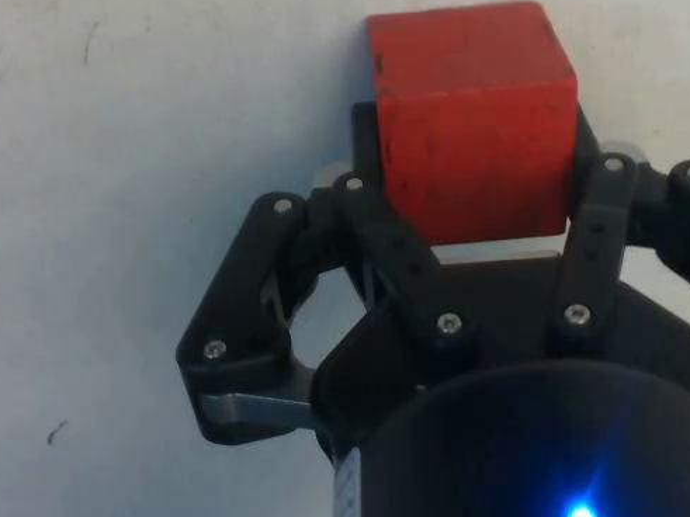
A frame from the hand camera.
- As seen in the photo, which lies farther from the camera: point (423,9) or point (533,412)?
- Point (423,9) lies farther out.
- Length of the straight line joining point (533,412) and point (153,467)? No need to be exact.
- Best guess: 28 cm.
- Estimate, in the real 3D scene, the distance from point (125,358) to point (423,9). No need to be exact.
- Just about 17 cm.
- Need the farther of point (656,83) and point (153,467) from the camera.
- Point (153,467).
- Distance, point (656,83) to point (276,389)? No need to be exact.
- I get 17 cm.
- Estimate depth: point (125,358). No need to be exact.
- The camera is 33 cm from point (125,358).
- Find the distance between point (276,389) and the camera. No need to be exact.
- 16 cm, roughly.
